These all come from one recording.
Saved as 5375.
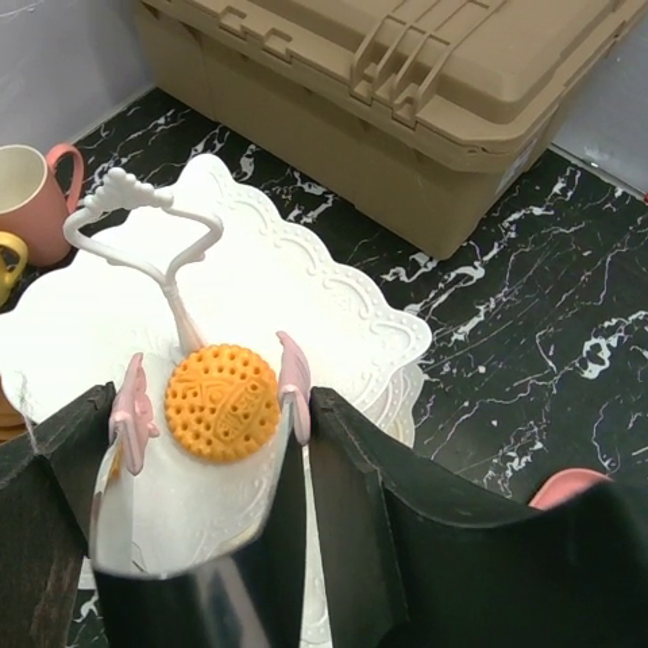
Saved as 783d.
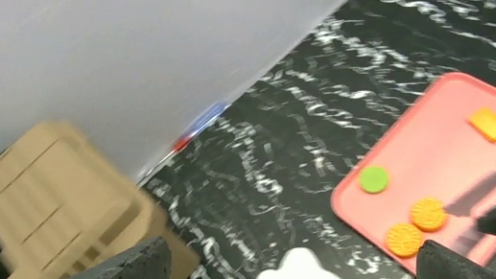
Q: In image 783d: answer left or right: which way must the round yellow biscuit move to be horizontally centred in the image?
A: Left.
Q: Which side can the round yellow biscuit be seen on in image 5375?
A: Left.
